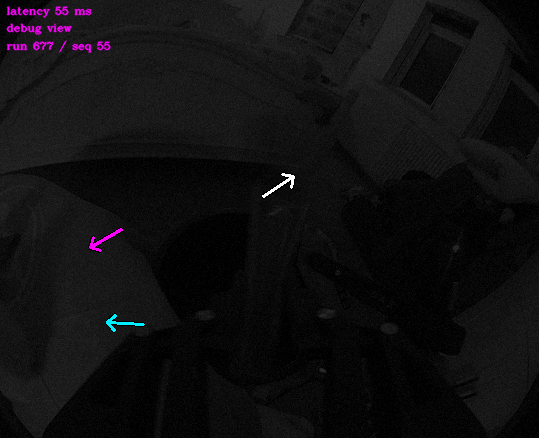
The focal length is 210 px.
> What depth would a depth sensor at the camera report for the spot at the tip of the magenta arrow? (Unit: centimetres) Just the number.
11.9
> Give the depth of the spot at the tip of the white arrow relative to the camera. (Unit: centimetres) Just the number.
139.4
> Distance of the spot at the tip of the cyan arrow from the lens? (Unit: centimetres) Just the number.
9.7
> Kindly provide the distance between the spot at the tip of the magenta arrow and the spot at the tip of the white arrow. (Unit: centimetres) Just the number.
136.4
